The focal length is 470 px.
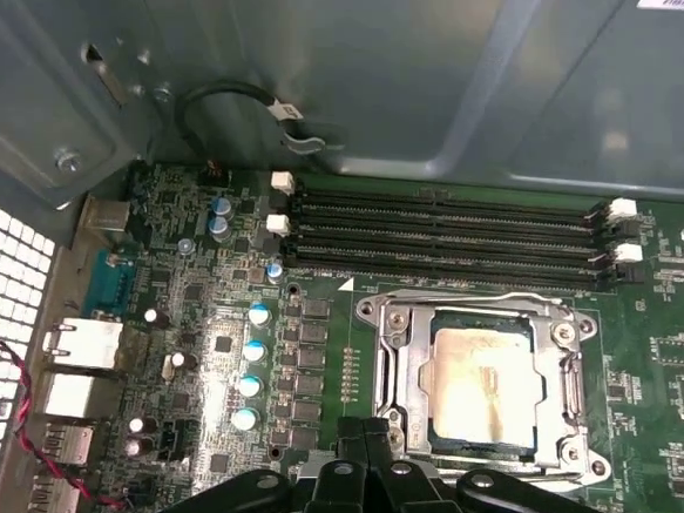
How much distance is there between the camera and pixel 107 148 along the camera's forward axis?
6.04 inches

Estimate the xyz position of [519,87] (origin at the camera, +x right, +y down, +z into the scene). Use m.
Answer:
(0.060, -0.057, 0.158)

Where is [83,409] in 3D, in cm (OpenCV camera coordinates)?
(-8.9, 5.3, 15.7)

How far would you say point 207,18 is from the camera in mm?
139

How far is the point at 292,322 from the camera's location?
0.644 feet

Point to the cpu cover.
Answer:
[397, 370]

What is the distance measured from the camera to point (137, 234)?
7.71 inches

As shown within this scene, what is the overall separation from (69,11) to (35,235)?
0.075 meters

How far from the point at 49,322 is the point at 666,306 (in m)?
0.250

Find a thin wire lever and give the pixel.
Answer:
[475,297]

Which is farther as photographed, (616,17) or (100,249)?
(100,249)

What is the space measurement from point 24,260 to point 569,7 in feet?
0.595

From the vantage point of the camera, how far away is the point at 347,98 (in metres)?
0.175

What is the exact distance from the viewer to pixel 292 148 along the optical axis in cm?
20.3

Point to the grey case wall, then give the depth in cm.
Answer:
(370,66), 15.7 cm

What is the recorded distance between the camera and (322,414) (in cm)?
18.5

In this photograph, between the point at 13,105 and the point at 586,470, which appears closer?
the point at 13,105

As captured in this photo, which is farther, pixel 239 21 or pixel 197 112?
pixel 197 112

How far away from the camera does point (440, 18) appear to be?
5.32 inches

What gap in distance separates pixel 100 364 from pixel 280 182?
98mm
